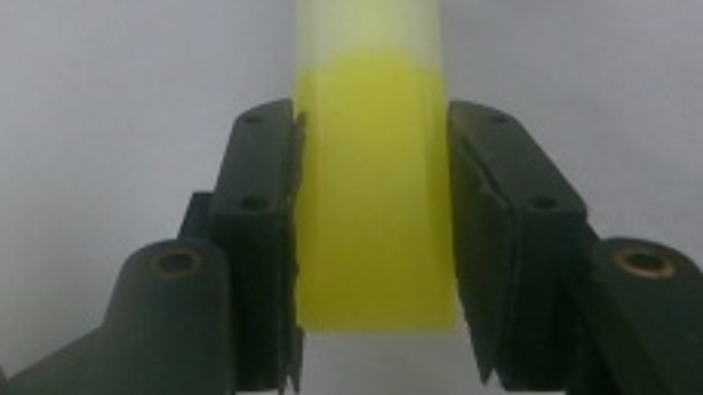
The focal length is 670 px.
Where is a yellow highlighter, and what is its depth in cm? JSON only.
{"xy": [371, 38], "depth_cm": 8.9}
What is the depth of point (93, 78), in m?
0.187
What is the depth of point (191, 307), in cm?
6.2
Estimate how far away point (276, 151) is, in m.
0.082
